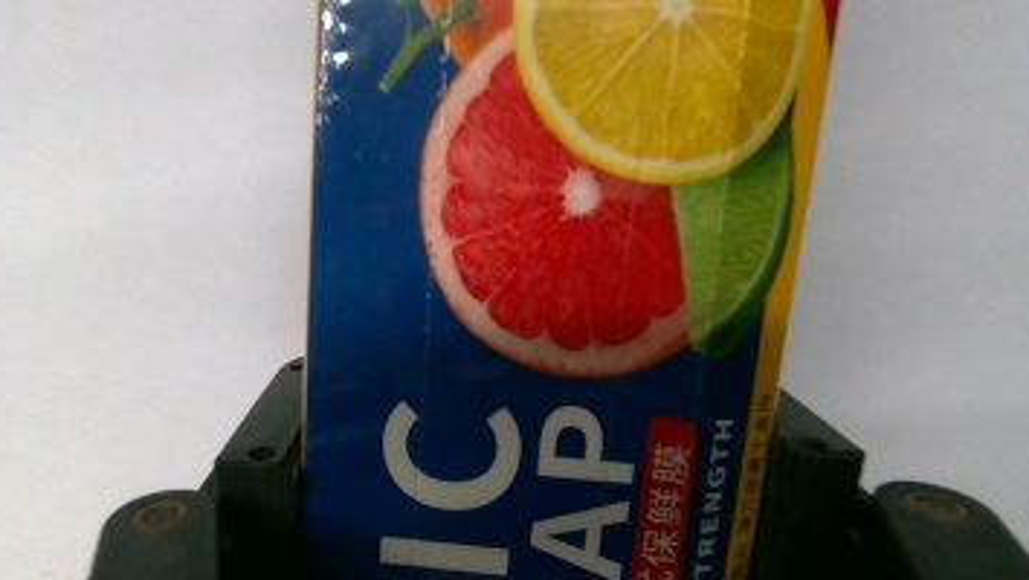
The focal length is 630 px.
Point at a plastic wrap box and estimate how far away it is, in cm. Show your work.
Location: (555, 436)
Opposite edges: (311, 339), (778, 355)
Apparent size = sqrt((778 - 311)^2 + (355 - 339)^2) = 467 px
Real size ≈ 5.0 cm
Depth = focal length * real size / apparent size = 630 * 5.0 / 467 = 6.7 cm
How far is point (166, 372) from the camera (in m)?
0.15
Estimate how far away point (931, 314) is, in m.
0.14
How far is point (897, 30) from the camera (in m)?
0.13
